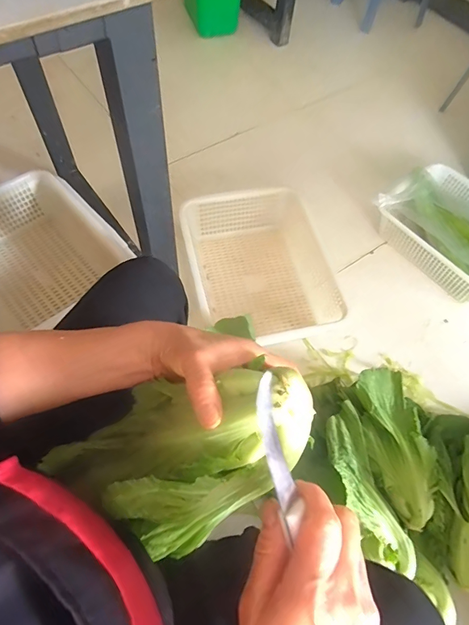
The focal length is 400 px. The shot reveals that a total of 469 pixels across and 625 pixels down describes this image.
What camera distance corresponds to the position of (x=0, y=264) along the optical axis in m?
0.954

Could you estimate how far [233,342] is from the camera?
340mm

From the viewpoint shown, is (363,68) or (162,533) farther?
(363,68)

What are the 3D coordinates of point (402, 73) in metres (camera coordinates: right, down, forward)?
(0.649, -0.926, 1.553)

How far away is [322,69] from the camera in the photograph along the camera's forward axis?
4.967ft

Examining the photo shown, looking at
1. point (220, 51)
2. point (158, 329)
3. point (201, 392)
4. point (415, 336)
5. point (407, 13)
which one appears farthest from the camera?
point (407, 13)

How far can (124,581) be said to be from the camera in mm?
266

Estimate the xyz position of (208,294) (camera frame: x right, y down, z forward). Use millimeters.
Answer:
(-66, -47, 1021)

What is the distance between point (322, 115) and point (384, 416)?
1.077 meters

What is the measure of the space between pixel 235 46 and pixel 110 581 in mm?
1768

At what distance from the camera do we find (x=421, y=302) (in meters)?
1.058

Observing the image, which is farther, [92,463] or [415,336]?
[415,336]

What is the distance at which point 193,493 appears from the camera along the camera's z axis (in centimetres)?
30.1

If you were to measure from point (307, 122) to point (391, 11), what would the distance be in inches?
35.81

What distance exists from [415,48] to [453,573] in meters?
1.835

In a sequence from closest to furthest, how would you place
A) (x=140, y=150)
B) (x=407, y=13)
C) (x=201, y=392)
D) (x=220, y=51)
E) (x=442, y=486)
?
(x=201, y=392), (x=140, y=150), (x=442, y=486), (x=220, y=51), (x=407, y=13)

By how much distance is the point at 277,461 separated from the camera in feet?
0.807

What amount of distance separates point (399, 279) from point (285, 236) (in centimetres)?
33.3

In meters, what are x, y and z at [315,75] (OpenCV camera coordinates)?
(0.301, -0.883, 1.495)

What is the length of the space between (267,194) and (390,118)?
69.3cm

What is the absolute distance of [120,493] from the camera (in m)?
0.311

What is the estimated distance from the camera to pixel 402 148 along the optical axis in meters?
1.345
